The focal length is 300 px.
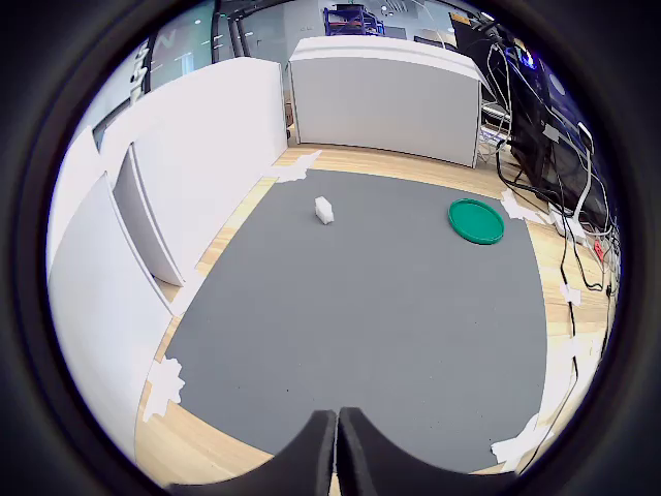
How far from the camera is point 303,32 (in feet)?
10.076

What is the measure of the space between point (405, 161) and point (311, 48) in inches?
11.38

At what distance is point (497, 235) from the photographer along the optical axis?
31.7 cm

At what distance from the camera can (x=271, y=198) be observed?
40.4 centimetres

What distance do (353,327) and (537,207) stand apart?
15.27 inches

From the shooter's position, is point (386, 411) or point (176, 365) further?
point (176, 365)

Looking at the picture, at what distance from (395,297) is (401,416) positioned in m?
0.122

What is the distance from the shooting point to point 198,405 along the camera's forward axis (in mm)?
197

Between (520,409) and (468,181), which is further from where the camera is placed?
(468,181)

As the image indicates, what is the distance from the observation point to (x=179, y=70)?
1.779m

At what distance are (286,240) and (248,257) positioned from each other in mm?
49

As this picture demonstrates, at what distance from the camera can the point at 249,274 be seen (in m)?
0.306

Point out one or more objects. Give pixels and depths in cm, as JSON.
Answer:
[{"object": "small white terminal", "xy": [324, 209], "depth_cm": 34.5}, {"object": "green lid", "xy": [477, 222], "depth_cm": 33.5}]

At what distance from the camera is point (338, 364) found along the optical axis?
9.00 inches

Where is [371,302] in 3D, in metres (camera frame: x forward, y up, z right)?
(0.271, -0.043, 0.035)

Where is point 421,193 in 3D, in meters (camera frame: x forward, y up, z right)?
(0.389, 0.088, 0.124)

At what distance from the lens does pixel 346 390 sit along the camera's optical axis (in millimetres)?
211

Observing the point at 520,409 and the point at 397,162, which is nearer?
the point at 520,409
